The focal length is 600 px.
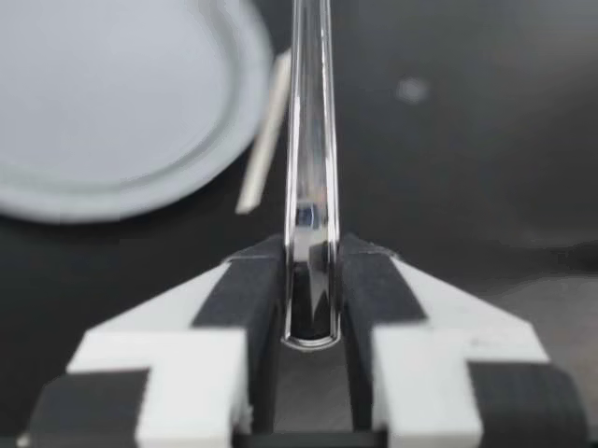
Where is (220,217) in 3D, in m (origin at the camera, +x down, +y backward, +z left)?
(-0.002, -0.393, 0.064)

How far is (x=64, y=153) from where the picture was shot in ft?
1.19

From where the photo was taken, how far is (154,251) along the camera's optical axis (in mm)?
370

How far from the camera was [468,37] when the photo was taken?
0.53 m

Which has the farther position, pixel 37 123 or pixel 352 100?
pixel 352 100

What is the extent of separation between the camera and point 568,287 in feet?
1.51

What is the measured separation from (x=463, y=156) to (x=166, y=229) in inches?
9.49

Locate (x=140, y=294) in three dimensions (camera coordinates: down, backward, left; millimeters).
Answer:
(44, -358, 106)

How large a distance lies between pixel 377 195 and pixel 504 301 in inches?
4.77

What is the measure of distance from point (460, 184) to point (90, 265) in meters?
0.28

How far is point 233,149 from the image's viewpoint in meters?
0.38

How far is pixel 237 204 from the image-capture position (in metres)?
0.40

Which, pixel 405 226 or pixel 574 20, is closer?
pixel 405 226

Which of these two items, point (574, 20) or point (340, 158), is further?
point (574, 20)

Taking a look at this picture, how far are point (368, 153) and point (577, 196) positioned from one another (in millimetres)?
190

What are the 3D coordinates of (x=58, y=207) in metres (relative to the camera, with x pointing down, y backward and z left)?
(-0.007, -0.331, 0.144)

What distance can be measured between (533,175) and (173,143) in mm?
293

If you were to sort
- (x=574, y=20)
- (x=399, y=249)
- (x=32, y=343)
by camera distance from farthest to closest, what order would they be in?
1. (x=574, y=20)
2. (x=399, y=249)
3. (x=32, y=343)

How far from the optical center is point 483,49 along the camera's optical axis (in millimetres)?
533

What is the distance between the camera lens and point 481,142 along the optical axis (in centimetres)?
48.9

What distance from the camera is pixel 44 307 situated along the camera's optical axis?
0.34m

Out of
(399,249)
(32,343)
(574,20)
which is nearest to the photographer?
(32,343)

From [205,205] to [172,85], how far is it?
3.53 inches
